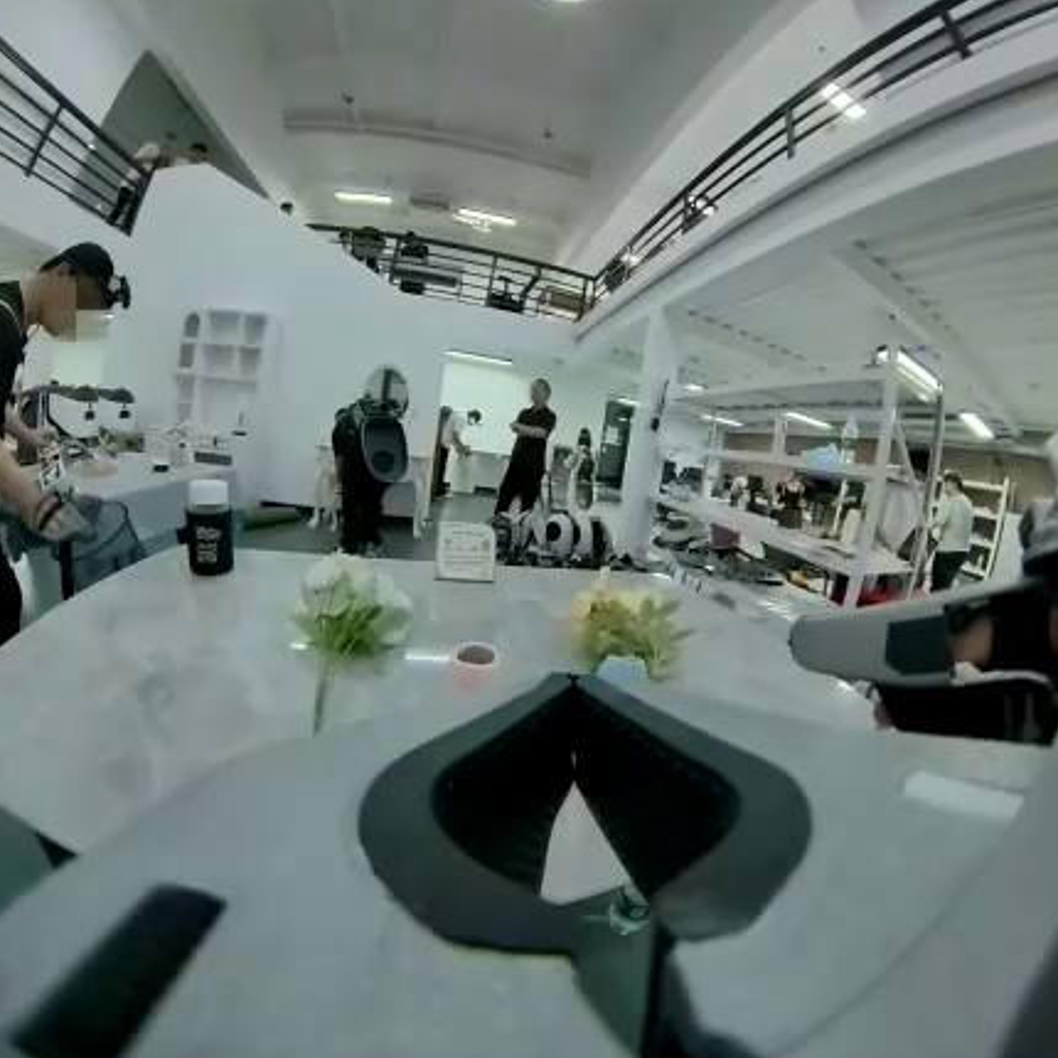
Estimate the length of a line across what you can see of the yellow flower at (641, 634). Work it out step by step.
Physical size: about 15.8 cm
Edge pixels: (571, 613), (682, 646)
Size in pixels = sqrt((682 - 571)^2 + (646 - 613)^2) = 116 px
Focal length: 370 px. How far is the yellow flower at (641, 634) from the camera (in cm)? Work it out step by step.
Depth = focal length * physical size / size in pixels = 370 * 15.8 / 116 = 50.4 cm
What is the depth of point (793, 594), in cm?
210.9
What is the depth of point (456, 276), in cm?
463.3
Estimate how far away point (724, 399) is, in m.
2.691
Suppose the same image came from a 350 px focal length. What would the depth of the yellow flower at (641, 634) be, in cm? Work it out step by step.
Depth = focal length * physical size / size in pixels = 350 * 15.8 / 116 = 47.7 cm
